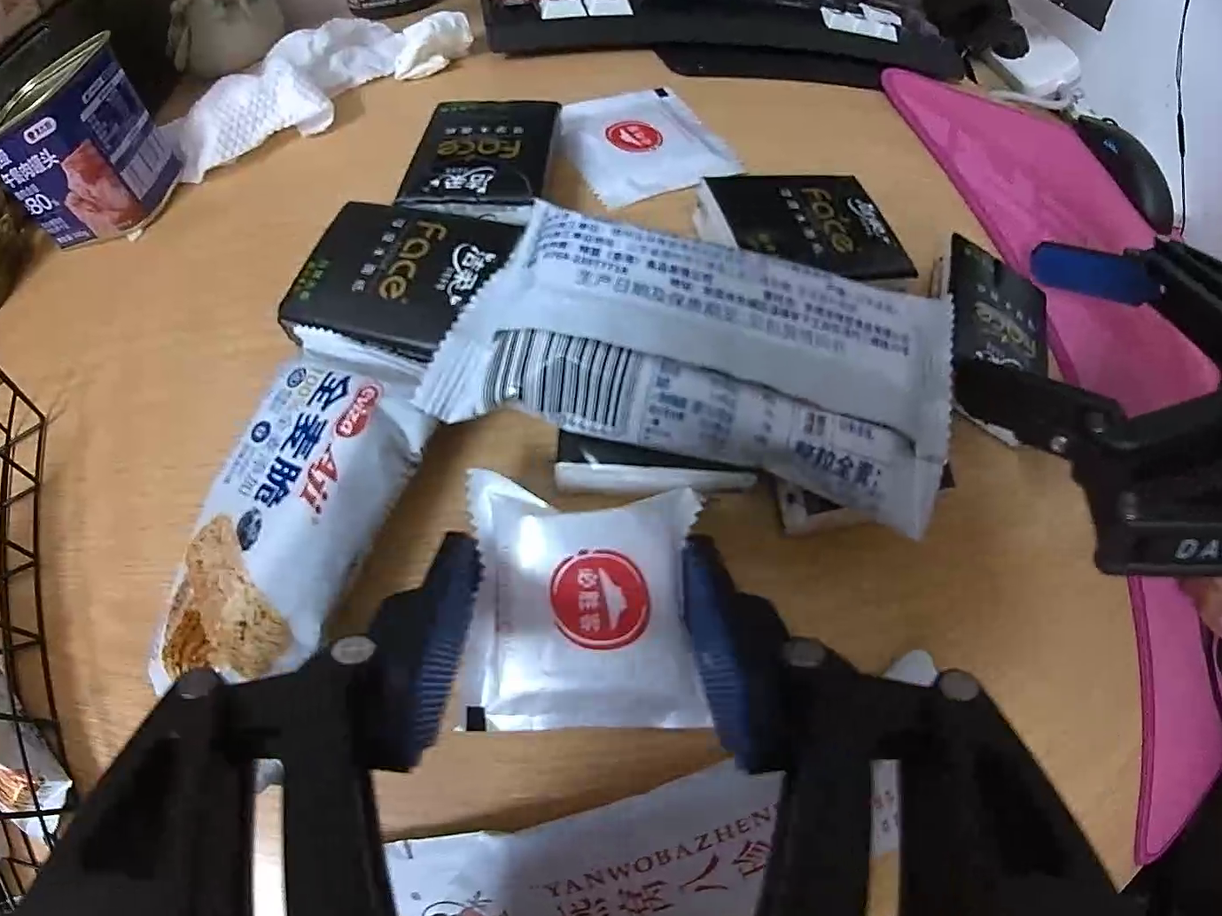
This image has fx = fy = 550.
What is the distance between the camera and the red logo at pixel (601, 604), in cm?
10.6
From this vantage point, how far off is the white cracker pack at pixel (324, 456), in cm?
10.8
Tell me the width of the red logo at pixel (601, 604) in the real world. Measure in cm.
2.0
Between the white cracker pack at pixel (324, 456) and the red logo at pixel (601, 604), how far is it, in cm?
6.6
